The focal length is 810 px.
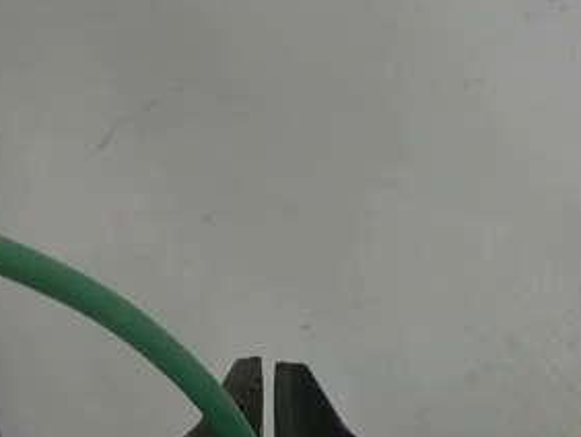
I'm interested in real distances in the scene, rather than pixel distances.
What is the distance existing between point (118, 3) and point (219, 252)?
8.25 inches

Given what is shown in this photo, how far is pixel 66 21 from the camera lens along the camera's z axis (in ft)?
1.747

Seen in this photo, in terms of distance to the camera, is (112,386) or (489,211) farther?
(112,386)

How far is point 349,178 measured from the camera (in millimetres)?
389

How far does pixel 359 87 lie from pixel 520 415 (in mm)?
183

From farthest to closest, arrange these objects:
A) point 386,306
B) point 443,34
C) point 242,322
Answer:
point 443,34 → point 242,322 → point 386,306

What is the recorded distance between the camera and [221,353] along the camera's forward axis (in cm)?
37.1

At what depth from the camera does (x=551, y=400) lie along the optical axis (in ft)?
1.000

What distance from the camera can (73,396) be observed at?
1.288 ft

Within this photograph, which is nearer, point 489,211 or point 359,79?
point 489,211

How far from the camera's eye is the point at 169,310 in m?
0.394

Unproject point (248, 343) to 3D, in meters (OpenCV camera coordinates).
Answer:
(-0.019, 0.057, 0.369)

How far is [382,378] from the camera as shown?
33.6cm

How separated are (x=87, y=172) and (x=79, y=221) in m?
0.032

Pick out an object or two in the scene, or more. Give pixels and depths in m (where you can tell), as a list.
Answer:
- table (472,58): 0.393 m
- thin pale green cable (19,275)

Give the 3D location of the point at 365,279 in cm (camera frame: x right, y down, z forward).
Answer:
(3.3, 2.7, 36.0)

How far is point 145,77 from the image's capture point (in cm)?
47.8

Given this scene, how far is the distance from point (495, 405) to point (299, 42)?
0.225 meters
